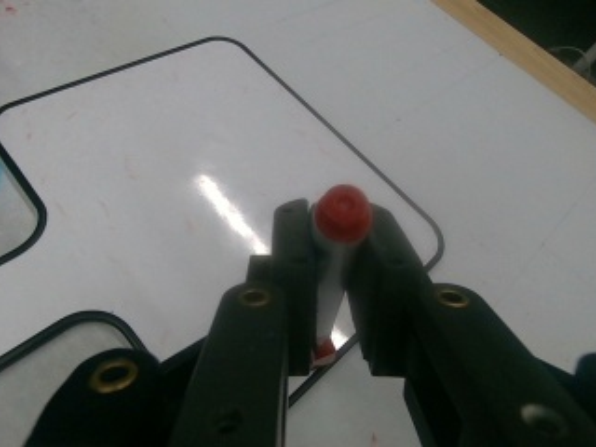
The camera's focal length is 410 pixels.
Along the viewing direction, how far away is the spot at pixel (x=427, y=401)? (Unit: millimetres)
70
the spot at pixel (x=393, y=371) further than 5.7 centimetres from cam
yes
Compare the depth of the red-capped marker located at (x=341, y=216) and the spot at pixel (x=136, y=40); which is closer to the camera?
red-capped marker located at (x=341, y=216)
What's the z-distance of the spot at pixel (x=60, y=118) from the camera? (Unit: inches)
8.3
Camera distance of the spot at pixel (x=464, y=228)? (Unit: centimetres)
23.8
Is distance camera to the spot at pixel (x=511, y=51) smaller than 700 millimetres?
yes
